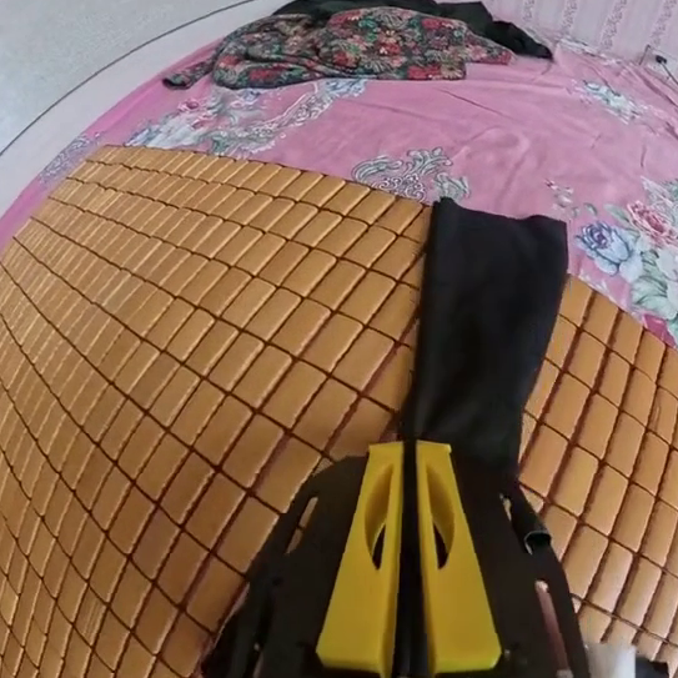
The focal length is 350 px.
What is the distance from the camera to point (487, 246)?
0.728 feet

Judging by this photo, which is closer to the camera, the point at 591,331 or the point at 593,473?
the point at 593,473

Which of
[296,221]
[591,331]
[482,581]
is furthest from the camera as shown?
[296,221]

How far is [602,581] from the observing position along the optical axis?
4.30 inches

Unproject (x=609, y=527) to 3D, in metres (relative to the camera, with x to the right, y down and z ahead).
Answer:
(0.137, 0.088, 0.123)

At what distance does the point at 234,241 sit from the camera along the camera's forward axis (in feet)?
0.853

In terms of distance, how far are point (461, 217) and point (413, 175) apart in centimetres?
6.6

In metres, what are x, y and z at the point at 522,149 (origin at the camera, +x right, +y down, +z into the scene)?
(0.161, -0.196, 0.295)

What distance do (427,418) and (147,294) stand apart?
0.217 m

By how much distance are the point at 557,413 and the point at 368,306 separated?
12.3cm

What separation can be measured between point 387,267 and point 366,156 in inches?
5.48

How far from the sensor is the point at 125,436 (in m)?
0.192

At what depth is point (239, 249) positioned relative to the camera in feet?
0.834

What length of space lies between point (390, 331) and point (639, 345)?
0.165 meters

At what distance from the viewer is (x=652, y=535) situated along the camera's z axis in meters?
0.115

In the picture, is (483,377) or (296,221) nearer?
(483,377)

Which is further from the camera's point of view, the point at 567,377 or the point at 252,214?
the point at 252,214

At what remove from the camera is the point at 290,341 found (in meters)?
0.204

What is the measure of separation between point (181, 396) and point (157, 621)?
0.125m

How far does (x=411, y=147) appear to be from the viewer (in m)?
0.301

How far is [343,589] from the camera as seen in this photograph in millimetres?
58

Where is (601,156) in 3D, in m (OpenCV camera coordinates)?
(0.259, -0.220, 0.295)

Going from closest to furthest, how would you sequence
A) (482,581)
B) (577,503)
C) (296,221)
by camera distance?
(482,581)
(577,503)
(296,221)
